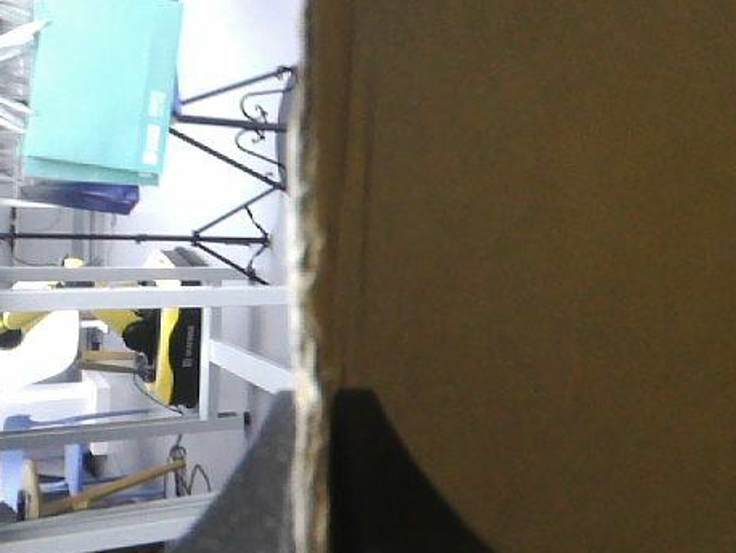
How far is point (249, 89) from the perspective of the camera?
340.8 centimetres

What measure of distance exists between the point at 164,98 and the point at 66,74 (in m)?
0.319

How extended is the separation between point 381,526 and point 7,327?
498.0cm

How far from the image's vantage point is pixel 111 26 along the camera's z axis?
98.93 inches

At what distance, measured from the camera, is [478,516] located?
17.4cm

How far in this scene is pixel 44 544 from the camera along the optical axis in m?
2.151

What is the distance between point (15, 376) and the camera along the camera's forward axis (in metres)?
4.880

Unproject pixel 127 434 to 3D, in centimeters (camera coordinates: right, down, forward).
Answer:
(-111.8, 73.6, 368.9)

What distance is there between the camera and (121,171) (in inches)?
105.66

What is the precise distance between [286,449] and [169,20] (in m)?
2.688

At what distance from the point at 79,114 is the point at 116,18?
0.338 m

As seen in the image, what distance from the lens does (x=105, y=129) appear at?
8.576 feet

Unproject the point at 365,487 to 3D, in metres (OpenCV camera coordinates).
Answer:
(0.000, 0.023, 0.089)

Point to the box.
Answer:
(588,214)

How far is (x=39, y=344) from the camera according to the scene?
4.905m
